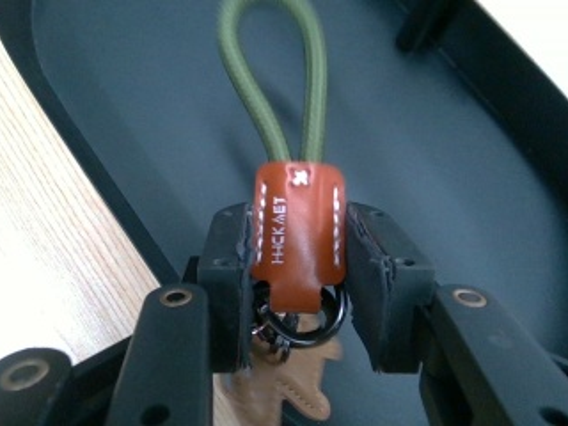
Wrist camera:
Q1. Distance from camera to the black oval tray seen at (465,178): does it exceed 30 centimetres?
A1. No

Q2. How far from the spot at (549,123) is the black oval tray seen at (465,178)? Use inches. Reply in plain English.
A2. Measured in 3D, the distance from the black oval tray seen at (465,178) to the spot at (549,123) is 1.4 inches.

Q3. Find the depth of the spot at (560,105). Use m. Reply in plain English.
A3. In this image, the depth of the spot at (560,105) is roughly 0.143 metres.

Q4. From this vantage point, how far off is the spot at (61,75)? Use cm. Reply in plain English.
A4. The camera is separated from the spot at (61,75) by 16.5 centimetres.

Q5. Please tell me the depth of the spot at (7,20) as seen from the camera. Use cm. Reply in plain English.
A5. The distance between the lens and the spot at (7,20) is 16.2 centimetres.

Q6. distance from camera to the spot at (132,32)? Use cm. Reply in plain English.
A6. From where the picture was taken, the spot at (132,32) is about 16.9 centimetres away.

